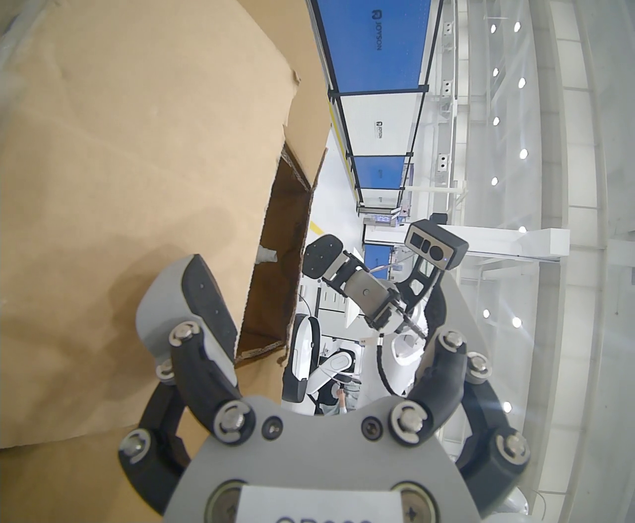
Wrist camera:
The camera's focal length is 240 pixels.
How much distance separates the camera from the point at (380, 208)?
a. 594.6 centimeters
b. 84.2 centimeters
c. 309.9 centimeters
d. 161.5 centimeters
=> a
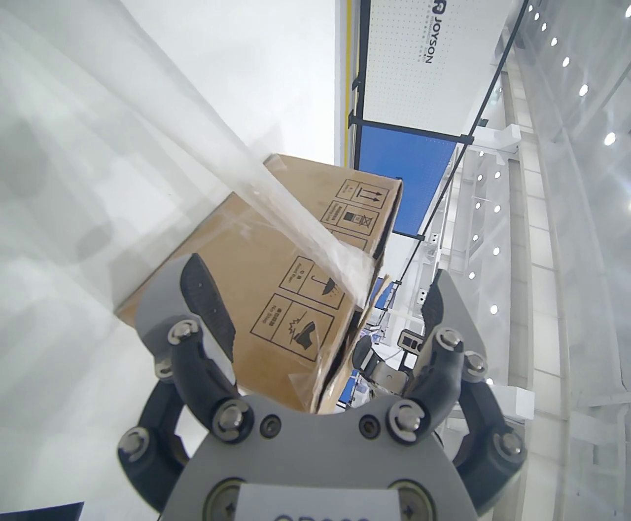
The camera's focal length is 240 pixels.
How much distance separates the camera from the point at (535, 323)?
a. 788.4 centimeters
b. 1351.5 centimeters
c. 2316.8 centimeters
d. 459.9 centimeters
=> d
